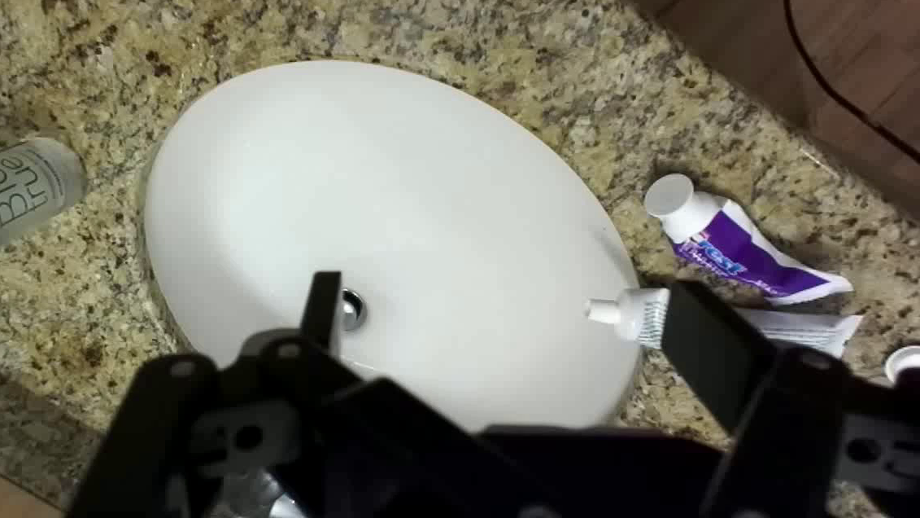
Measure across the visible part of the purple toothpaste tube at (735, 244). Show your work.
Real span ~ 13.3 cm
Opposite edges: (645, 196), (830, 294)
Span in the image = sqrt((830 - 645)**2 + (294 - 196)**2) = 209 px
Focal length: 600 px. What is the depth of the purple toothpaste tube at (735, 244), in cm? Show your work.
Depth = focal length * real span / span in the image = 600 * 13.3 / 209 = 38.2 cm
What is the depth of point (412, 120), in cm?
40.7
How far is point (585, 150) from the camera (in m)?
0.40
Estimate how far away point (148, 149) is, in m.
0.44
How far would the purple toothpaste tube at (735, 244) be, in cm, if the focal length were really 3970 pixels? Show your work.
Depth = focal length * real span / span in the image = 3970 * 13.3 / 209 = 252.6 cm
